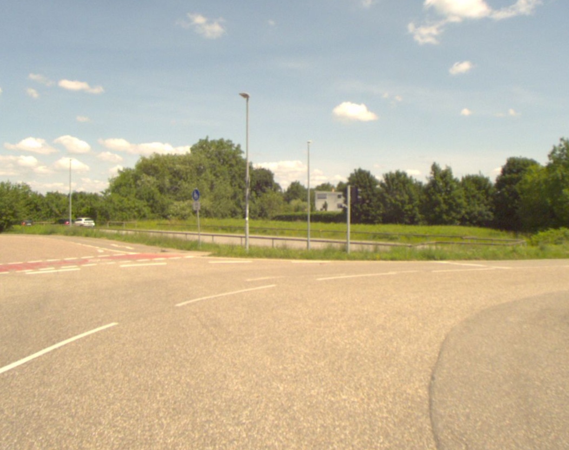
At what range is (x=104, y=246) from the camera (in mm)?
25584

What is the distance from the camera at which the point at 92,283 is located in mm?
12573

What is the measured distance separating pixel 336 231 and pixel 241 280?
1845 inches

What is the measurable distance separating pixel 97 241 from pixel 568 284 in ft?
82.0

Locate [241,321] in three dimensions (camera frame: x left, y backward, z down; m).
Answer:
(0.70, -7.76, 1.52)

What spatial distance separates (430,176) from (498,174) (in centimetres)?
986

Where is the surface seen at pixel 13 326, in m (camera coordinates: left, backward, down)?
(4.41, -7.88, 1.64)

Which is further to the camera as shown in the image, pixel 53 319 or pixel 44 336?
pixel 53 319

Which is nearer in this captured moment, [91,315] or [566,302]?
[91,315]

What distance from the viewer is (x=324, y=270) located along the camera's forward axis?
50.3ft

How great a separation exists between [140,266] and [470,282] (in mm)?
10408

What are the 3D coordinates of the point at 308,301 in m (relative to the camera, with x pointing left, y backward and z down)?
(-0.43, -9.24, 1.43)

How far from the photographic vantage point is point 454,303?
29.7ft

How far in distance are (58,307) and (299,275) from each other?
6304 mm

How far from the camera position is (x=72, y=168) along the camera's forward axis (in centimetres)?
5018

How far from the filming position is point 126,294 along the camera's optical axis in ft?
35.1

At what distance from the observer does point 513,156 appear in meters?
70.4

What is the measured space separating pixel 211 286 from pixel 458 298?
548 cm

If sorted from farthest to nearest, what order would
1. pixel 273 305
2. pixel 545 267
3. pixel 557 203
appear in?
pixel 557 203
pixel 545 267
pixel 273 305

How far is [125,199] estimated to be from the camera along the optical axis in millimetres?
78954

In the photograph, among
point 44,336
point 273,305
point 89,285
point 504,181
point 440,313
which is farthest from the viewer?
point 504,181

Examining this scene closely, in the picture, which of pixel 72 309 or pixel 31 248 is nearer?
pixel 72 309

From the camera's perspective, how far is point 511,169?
228 feet
